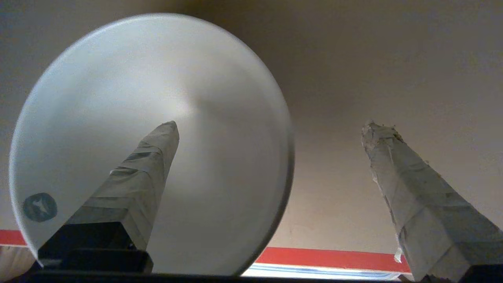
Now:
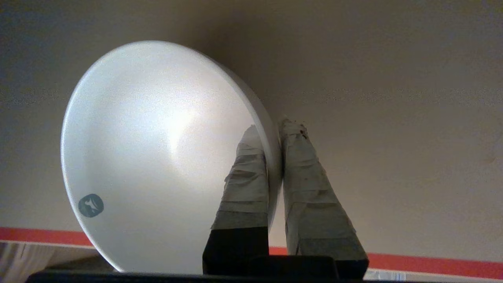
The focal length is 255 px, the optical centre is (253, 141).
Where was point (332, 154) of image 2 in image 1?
[338, 140]
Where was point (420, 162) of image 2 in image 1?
[443, 149]
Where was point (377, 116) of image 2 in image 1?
[394, 93]
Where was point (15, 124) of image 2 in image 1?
out of view
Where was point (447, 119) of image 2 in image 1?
[479, 96]
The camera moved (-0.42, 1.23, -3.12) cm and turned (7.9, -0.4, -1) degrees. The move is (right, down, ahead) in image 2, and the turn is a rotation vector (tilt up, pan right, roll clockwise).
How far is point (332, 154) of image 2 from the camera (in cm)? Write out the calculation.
In image 1: (338, 140)
Lens distortion: small
Corrected for the turn = (338, 140) rotated by (-7.9, 0.4, 1) degrees = (340, 177)
Parallax in y = 177 - 154 = 23 px
Pixels from centre = 177 - 141 = 36 px
Depth = (focal length * move down - pixels from centre * move ahead) / parallax = (255 * 1.23 - 36 * (-3.12)) / 23 = (313.65 - (-112.32)) / 23 = 425.97 / 23 = 18.5 cm
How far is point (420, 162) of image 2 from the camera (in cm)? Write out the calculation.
In image 1: (443, 149)
Lens distortion: small
Corrected for the turn = (443, 149) rotated by (-7.9, 0.4, 1) degrees = (448, 188)
Parallax in x = 448 - 420 = 28 px
Pixels from centre = 448 - 253 = 195 px
Depth = (focal length * move right - pixels from centre * move ahead) / parallax = (255 * (-0.42) - 195 * (-3.12)) / 28 = (-107.1 - (-608.4)) / 28 = 501.3 / 28 = 17.9 cm
